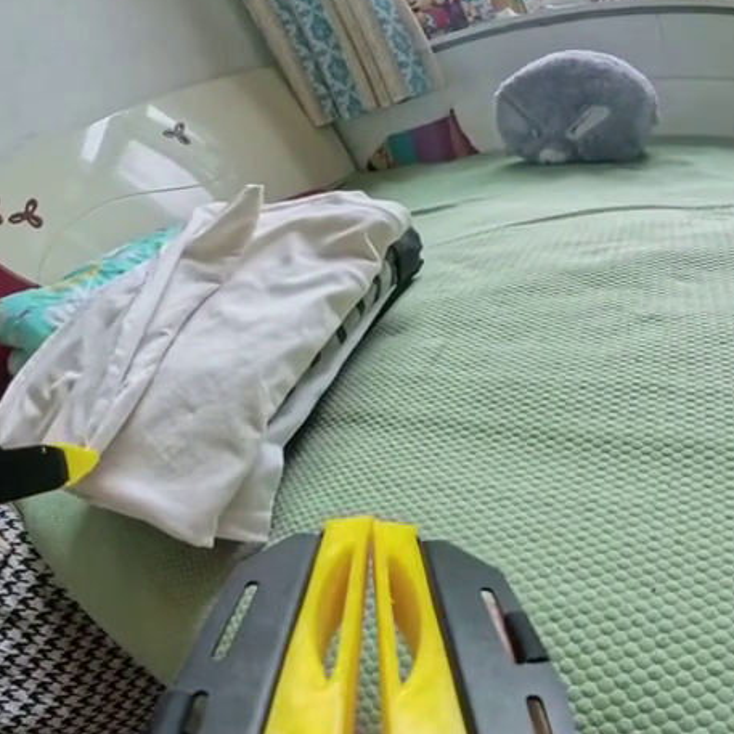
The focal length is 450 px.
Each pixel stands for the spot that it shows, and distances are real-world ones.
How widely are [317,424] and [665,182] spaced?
91.6cm

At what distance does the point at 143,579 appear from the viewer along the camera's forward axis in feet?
1.24

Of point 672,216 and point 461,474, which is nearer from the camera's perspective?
point 461,474

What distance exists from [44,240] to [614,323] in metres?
1.30

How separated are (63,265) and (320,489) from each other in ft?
3.70

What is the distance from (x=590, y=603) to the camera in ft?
0.62

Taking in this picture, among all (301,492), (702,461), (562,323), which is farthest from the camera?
(562,323)

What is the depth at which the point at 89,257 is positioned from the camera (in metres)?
1.13

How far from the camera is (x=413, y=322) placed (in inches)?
21.06

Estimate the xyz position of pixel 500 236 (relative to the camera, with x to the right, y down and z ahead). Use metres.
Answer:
(0.202, -0.212, 0.701)

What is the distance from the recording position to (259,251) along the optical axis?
1.576 feet

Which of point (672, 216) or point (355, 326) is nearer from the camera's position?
point (355, 326)

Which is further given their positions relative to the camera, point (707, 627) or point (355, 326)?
point (355, 326)

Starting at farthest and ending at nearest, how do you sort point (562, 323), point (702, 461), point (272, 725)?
point (562, 323), point (702, 461), point (272, 725)

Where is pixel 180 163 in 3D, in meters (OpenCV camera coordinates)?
(-0.591, -0.710, 1.410)

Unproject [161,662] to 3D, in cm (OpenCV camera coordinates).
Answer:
(-20.2, 26.0, 33.0)

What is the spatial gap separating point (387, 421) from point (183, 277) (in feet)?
0.81

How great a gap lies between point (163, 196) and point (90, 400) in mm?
1189

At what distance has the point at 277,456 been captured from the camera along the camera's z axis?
0.35 m

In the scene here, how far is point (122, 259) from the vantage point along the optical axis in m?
0.86

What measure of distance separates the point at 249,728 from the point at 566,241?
0.67 m

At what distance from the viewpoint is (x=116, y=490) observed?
12.47 inches

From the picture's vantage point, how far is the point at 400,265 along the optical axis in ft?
1.75
